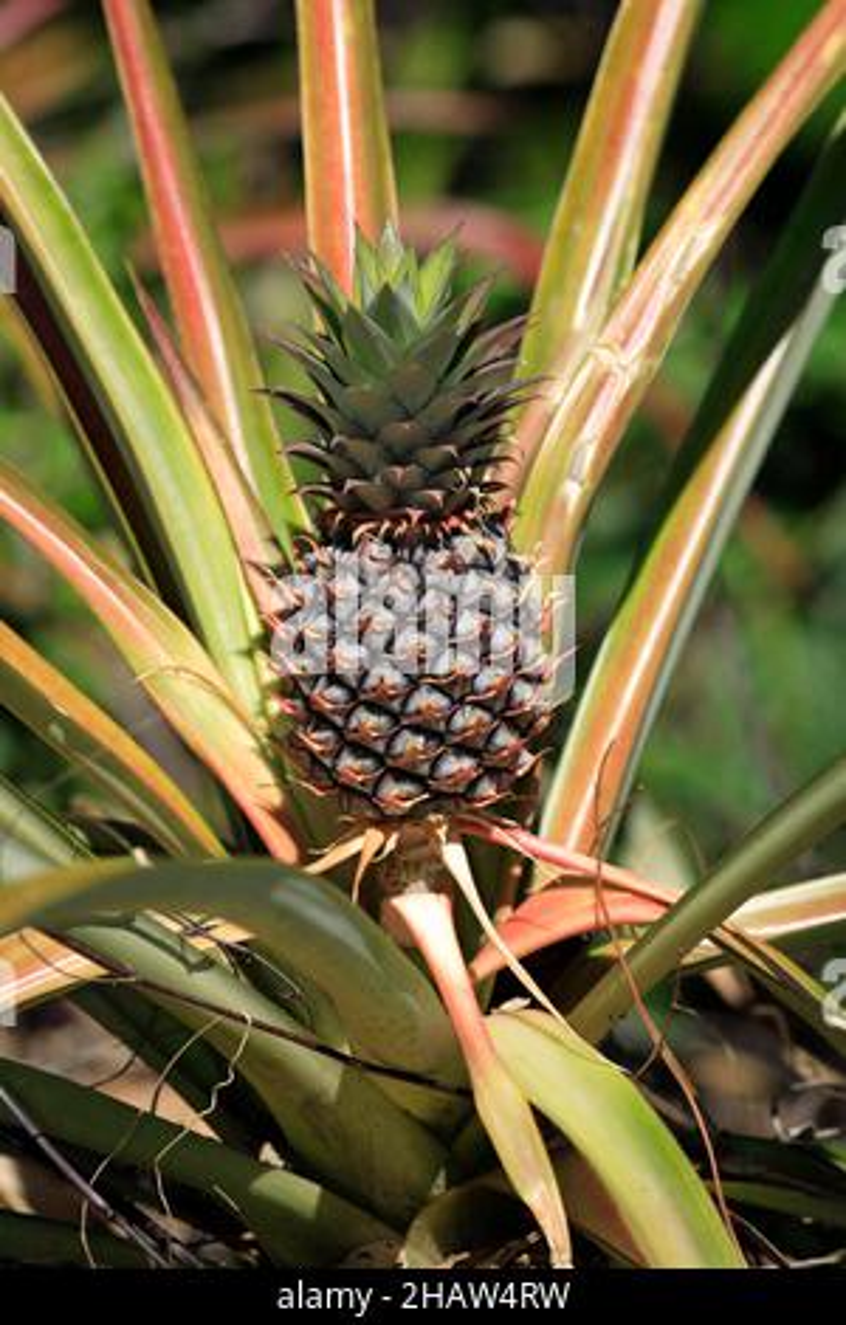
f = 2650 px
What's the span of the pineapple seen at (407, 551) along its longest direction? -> The longest visible dimension of the pineapple seen at (407, 551) is 23.3cm.
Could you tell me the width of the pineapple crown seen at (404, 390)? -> Side to side, the width of the pineapple crown seen at (404, 390) is about 10.0cm.
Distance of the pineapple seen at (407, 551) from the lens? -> Looking through the camera, the pineapple seen at (407, 551) is about 105.8cm away.
